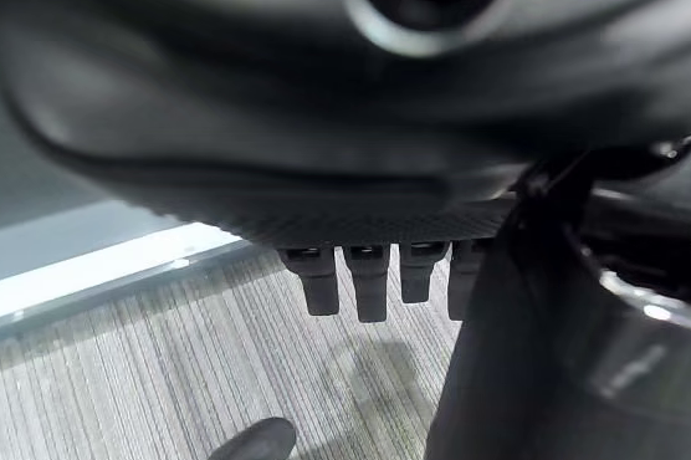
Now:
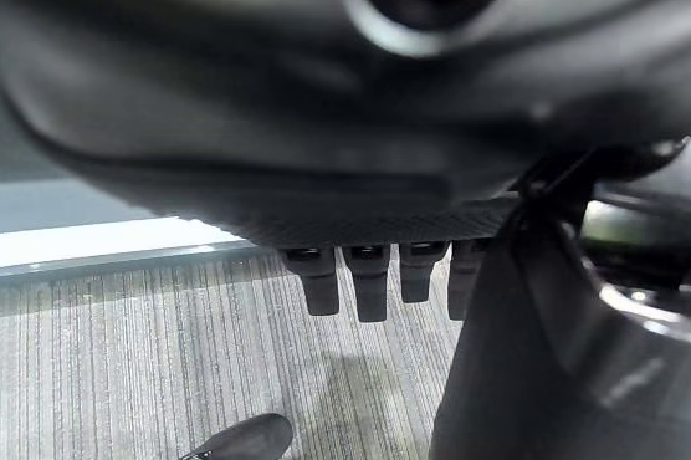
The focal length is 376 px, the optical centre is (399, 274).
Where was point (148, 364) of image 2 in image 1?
[135, 396]
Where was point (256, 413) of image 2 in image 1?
[254, 420]
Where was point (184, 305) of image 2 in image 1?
[157, 330]
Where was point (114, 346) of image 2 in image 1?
[96, 385]
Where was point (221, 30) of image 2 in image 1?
on the gripper
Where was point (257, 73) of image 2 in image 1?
on the gripper
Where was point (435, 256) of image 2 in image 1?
on the gripper
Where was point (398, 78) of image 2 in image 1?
on the gripper
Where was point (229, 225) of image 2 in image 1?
on the gripper
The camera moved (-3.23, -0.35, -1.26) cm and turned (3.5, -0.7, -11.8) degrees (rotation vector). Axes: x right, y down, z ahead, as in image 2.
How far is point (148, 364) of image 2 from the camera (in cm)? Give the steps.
Same point in image 1: (135, 396)
Lens distortion: small
Without the rotation = (135, 396) rotated by (-3.5, 0.7, 11.8) degrees = (115, 363)
Shift in x = 115 - 148 = -33 px
Pixels from centre = 115 - 399 = -284 px
Depth = (focal length * move right - pixels from centre * move ahead) / shift = (376 * (-3.23) - (-284) * (-1.26)) / (-33) = (-1214.48 - 357.84) / (-33) = -1572.32 / (-33) = 47.6 cm
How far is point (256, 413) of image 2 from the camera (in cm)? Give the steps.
Same point in image 1: (254, 420)
Lens distortion: small
Without the rotation = (254, 420) rotated by (-3.5, 0.7, 11.8) degrees = (226, 413)
Shift in x = 226 - 256 = -30 px
Pixels from centre = 226 - 399 = -173 px
Depth = (focal length * move right - pixels from centre * move ahead) / shift = (376 * (-3.23) - (-173) * (-1.26)) / (-30) = (-1214.48 - 217.98) / (-30) = -1432.46 / (-30) = 47.7 cm
